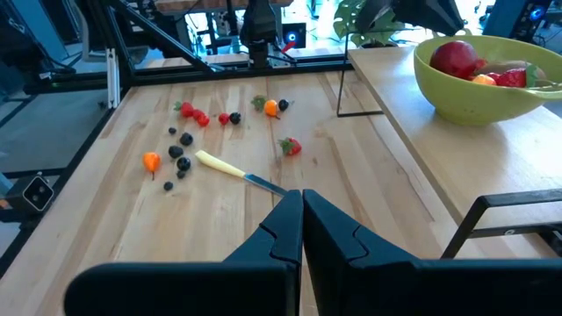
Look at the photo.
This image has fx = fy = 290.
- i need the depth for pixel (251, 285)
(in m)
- I'd say 0.034 m.
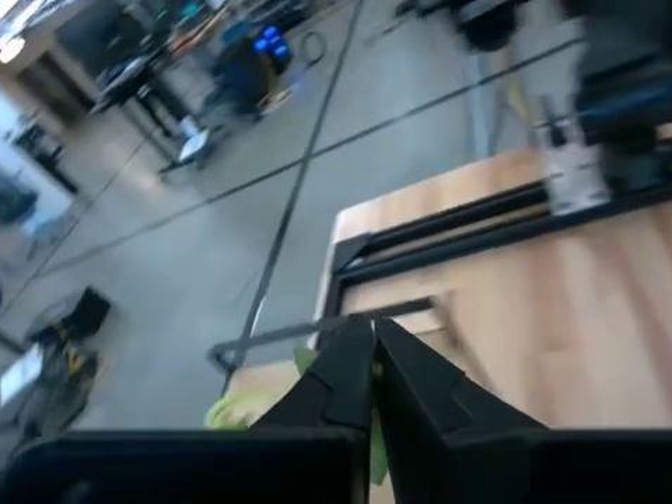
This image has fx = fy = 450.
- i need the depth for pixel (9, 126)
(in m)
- I'd say 4.443 m.
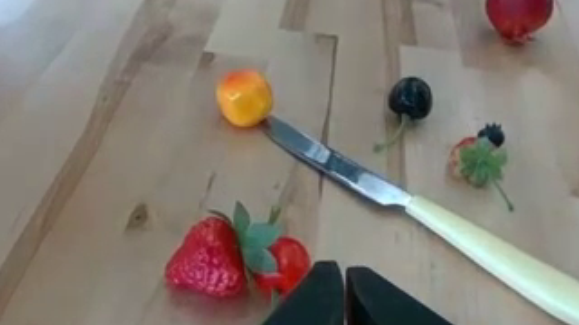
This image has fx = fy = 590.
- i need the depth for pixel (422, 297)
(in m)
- I'd say 0.251 m.
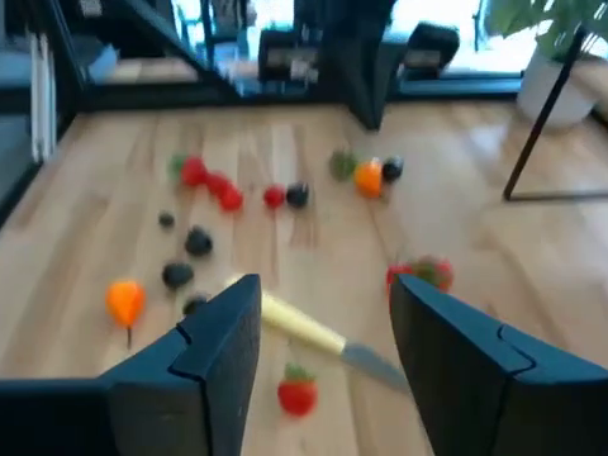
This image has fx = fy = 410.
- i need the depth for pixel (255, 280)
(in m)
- I'd say 0.100 m.
